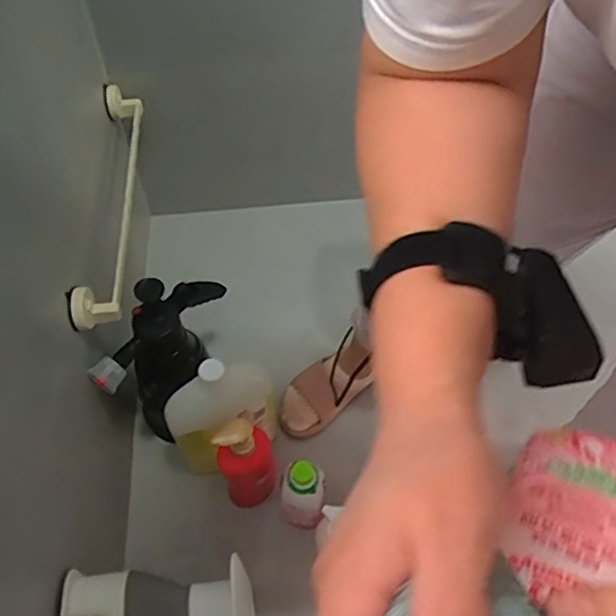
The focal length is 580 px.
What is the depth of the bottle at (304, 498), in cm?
87.3
